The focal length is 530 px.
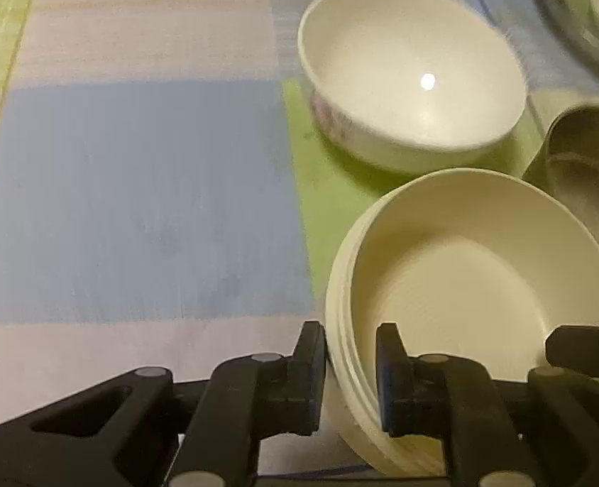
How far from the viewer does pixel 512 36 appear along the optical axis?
0.362 meters

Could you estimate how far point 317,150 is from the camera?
28.9 centimetres

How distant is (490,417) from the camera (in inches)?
3.08

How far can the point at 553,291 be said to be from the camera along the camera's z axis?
0.643ft

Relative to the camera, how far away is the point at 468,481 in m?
0.061

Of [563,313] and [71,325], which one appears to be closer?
[563,313]

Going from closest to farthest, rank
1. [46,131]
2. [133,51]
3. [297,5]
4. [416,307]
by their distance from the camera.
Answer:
[416,307], [46,131], [133,51], [297,5]

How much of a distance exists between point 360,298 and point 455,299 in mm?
41

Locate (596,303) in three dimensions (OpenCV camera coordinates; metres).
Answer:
(0.114, 0.025, 0.182)

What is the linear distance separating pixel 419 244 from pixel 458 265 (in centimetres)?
1.9

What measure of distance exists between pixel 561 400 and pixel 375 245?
0.111m

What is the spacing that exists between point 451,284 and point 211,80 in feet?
0.623

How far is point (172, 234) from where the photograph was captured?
257 mm

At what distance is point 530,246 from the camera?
0.645 ft

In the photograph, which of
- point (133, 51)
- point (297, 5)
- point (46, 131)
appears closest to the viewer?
point (46, 131)

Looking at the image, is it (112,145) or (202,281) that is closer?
(202,281)

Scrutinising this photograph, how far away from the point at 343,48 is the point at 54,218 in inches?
6.97

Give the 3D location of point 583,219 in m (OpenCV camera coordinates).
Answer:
(0.172, -0.013, 0.291)

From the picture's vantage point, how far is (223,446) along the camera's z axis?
0.239ft

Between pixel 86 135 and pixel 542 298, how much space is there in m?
0.245

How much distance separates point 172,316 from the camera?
238 millimetres

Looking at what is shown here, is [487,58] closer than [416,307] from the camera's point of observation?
No

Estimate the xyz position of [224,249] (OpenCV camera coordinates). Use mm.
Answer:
(-37, 3, 257)
